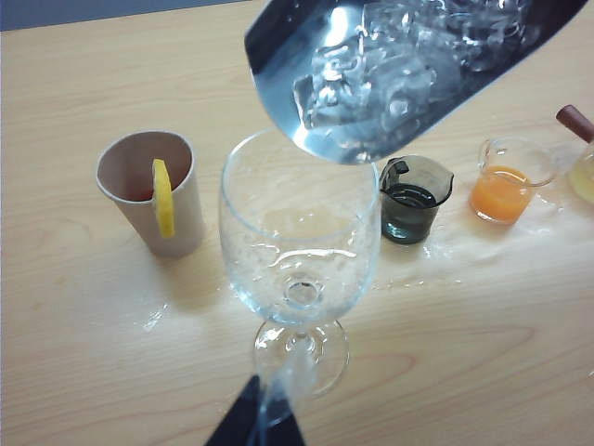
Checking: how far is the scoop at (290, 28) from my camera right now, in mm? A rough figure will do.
Approximately 170 millimeters
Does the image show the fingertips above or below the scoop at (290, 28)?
Below
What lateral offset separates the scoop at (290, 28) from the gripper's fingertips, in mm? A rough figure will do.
2 millimeters right
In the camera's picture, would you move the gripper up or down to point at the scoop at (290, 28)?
Up
